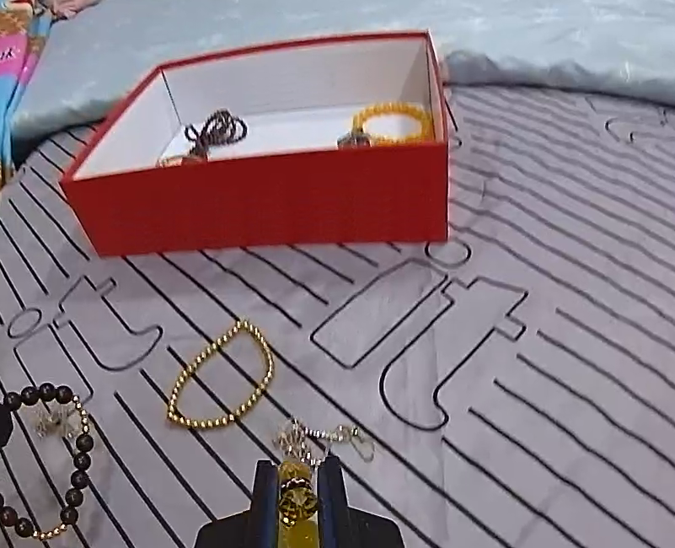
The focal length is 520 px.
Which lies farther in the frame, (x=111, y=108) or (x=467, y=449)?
(x=111, y=108)

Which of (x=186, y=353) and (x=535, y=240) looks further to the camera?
(x=535, y=240)

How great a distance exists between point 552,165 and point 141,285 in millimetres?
281

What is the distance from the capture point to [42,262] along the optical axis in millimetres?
339

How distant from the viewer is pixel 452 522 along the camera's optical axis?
0.185 meters

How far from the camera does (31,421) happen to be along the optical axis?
0.793 feet

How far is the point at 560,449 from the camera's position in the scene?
0.198 metres

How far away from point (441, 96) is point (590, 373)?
0.570ft

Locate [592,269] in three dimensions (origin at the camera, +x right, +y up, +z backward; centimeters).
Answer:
(14.1, 0.6, -26.6)

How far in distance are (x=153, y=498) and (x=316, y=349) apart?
10.5cm

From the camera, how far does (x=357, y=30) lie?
478mm

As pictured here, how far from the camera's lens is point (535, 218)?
0.979ft

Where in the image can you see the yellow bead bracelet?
(302, 541)

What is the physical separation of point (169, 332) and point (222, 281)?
4.3 cm

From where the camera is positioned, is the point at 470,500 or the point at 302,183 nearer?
the point at 470,500

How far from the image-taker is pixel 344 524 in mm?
84

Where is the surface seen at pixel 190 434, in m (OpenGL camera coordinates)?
(-0.068, -0.073, -0.227)

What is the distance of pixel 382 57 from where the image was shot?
1.299ft
